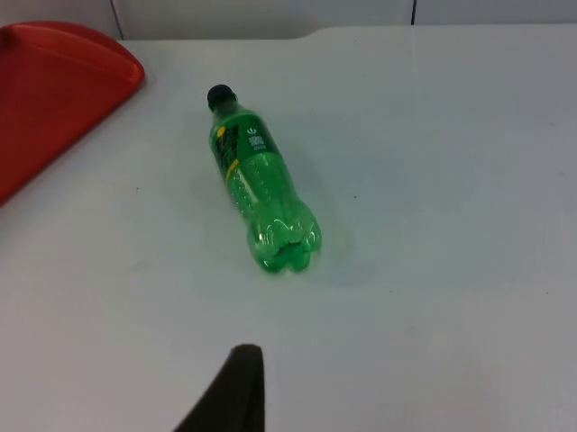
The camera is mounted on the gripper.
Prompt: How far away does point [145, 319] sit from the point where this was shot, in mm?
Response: Depth: 450 millimeters.

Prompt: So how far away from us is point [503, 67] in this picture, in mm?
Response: About 645 millimeters from the camera.

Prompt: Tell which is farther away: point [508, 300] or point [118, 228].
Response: Point [118, 228] is the more distant one.

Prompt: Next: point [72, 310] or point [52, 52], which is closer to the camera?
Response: Closer: point [72, 310]

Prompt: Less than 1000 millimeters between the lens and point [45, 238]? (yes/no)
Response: yes

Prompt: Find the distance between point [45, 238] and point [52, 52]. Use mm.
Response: approx 315 millimeters

